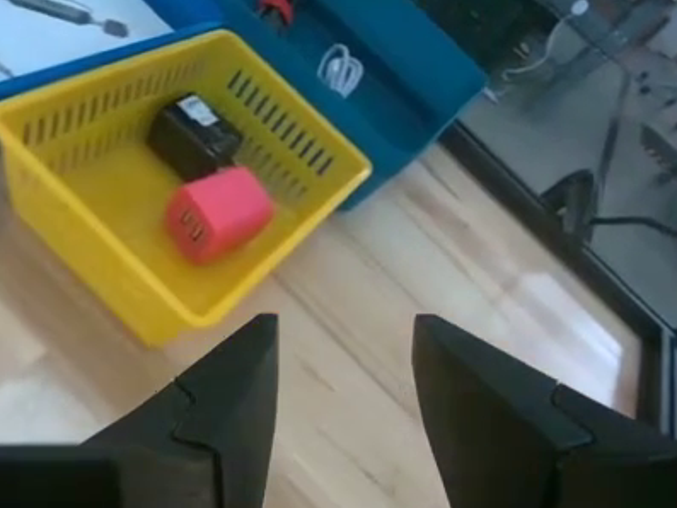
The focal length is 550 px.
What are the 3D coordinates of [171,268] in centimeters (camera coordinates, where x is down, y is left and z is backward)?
(0.7, 8.1, -26.4)

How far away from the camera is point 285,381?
27.3 cm

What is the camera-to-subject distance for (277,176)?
320mm

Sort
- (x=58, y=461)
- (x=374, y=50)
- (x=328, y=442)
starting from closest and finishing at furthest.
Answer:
(x=58, y=461), (x=328, y=442), (x=374, y=50)

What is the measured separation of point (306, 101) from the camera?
0.30 metres

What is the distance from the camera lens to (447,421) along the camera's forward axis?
9.0cm

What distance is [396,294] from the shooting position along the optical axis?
354 millimetres

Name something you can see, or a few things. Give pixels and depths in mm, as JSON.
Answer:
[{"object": "white card", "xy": [4, 5], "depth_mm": 249}, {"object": "yellow tray", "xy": [72, 150], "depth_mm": 247}]

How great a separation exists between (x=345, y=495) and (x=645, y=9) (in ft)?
11.29

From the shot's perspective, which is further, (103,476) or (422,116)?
(422,116)

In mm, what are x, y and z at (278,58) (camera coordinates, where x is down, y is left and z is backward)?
(-110, 34, -308)

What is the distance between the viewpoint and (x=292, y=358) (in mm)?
282

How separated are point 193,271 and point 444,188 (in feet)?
0.82

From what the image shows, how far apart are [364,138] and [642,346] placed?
33.5cm

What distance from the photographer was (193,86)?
30.6 centimetres

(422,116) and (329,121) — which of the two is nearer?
(329,121)

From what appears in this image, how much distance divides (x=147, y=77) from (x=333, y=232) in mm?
147

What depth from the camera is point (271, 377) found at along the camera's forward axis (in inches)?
3.54
